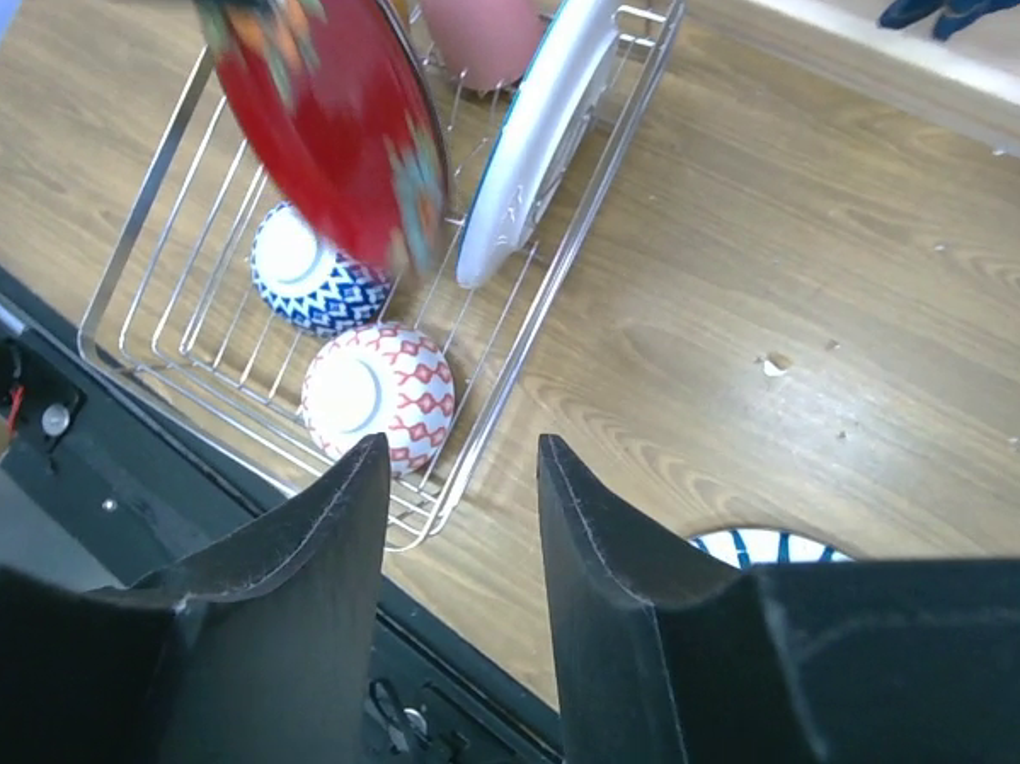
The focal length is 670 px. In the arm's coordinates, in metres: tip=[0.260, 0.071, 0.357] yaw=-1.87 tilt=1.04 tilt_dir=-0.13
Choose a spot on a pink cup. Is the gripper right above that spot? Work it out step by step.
Pink cup: at (469, 7)
Spot straight below the gripper: (617, 453)
Gap right in the image ≈ -0.069 m
Gap up in the image ≈ 0.279 m
Image right, in the arm's axes = (cos(yaw), sin(yaw)) = (cos(-1.87), sin(-1.87)) = (-0.295, -0.956)
Image up, in the arm's axes = (-sin(yaw), cos(yaw)) = (0.956, -0.295)
Move = gap right × image right + gap up × image up = -0.069 × (-0.295, -0.956) + 0.279 × (0.956, -0.295) = (0.287, -0.016) m
Goal = tip + move = (0.260, 0.071) + (0.287, -0.016) = (0.547, 0.055) m
Length of the move = √(0.287² + (-0.016)²) = 0.287 m
Lined up (within 0.02 m)? 0.287 ≥ 0.02, so no
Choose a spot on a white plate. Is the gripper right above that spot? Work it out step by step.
White plate: at (537, 119)
Spot straight below the gripper: (617, 453)
Gap right in the image ≈ -0.011 m
Gap up in the image ≈ 0.150 m
Image right, in the arm's axes = (cos(yaw), sin(yaw)) = (cos(-1.87), sin(-1.87)) = (-0.295, -0.956)
Image up, in the arm's axes = (-sin(yaw), cos(yaw)) = (0.956, -0.295)
Move = gap right × image right + gap up × image up = -0.011 × (-0.295, -0.956) + 0.150 × (0.956, -0.295) = (0.147, -0.034) m
Goal = tip + move = (0.260, 0.071) + (0.147, -0.034) = (0.407, 0.037) m
Length of the move = √(0.147² + (-0.034)²) = 0.151 m
Lined up (within 0.02 m)? 0.151 ≥ 0.02, so no
